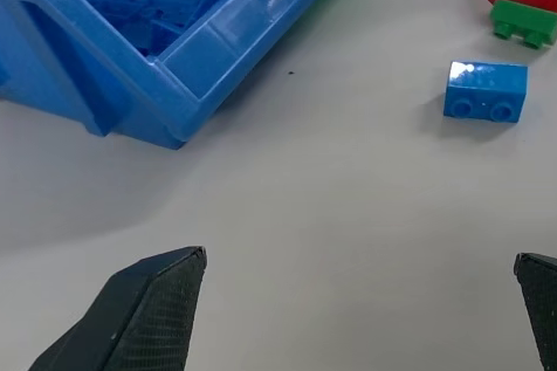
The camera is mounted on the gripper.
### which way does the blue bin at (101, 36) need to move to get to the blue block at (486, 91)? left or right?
Right.

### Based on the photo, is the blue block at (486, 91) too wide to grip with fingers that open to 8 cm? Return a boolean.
False

